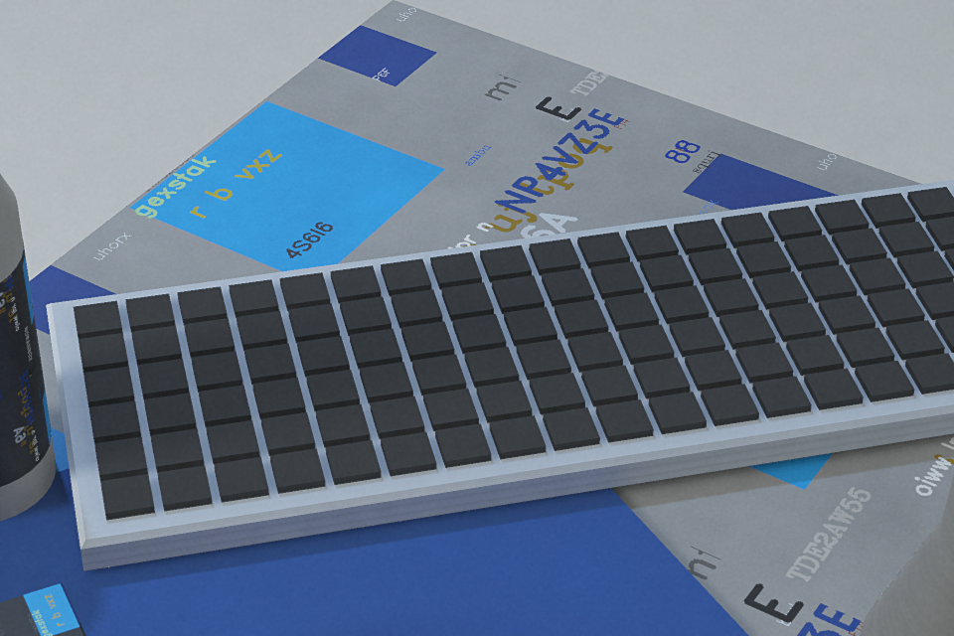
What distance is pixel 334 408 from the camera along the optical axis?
0.798 metres

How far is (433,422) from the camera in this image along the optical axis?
2.599 feet

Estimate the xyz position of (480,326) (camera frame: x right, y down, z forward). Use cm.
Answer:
(0.1, 0.3, 83.3)

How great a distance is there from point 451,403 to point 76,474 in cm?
13.0

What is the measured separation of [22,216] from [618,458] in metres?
1.448

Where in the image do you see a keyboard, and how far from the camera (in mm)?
(504, 372), 813 mm

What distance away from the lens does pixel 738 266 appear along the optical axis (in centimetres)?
86.1

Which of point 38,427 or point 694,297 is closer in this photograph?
point 38,427

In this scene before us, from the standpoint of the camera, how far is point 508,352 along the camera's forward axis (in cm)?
82.2

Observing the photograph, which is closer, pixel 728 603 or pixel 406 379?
pixel 728 603

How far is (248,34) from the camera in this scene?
2393 millimetres

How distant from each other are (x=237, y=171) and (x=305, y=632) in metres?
0.259

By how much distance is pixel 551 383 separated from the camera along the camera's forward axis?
809 millimetres

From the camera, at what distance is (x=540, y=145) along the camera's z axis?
3.130ft

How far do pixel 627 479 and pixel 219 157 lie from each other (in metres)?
0.253

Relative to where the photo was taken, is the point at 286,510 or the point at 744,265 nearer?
the point at 286,510

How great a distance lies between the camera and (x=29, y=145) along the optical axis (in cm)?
223.4

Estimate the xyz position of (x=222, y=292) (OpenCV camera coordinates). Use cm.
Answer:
(-9.3, -0.9, 84.7)
